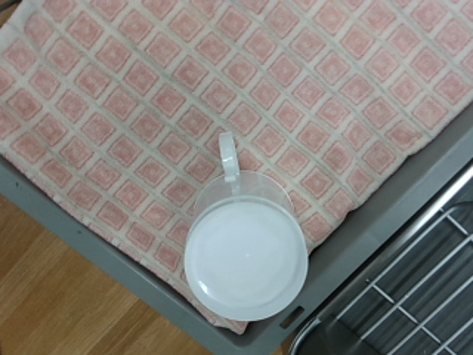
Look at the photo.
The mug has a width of 62 millimeters.
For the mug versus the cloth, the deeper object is the cloth.
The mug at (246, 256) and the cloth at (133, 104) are 128 millimeters apart.
